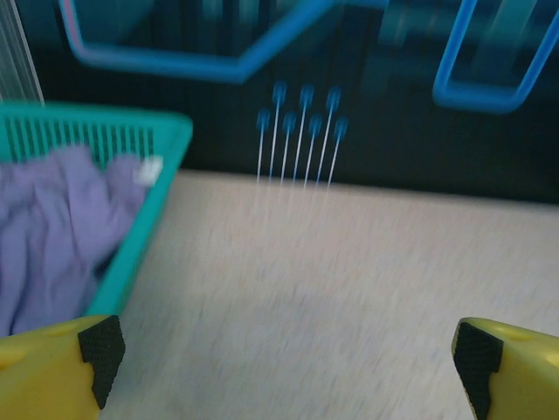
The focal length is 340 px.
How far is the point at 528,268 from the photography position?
1.347 feet

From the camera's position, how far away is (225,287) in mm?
335

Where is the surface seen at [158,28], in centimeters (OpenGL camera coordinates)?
(-14.8, 22.1, -41.3)

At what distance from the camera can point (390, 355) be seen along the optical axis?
293 millimetres

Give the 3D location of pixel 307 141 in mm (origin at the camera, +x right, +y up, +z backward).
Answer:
(41, 99, -494)

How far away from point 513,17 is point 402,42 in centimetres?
13.0

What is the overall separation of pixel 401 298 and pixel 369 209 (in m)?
0.157

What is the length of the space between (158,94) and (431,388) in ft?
1.487

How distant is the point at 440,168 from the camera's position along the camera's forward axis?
0.517 metres

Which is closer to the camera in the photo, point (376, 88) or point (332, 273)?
point (332, 273)

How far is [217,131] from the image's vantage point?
0.485 meters

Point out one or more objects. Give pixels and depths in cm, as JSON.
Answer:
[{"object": "basket wall", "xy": [150, 206], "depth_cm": 25.4}]

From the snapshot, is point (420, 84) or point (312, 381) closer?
point (312, 381)

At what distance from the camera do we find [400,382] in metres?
0.274

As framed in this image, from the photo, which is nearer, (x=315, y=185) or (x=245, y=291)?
(x=245, y=291)

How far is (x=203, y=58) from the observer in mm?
431

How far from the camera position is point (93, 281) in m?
0.252

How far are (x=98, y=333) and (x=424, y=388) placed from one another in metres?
0.273
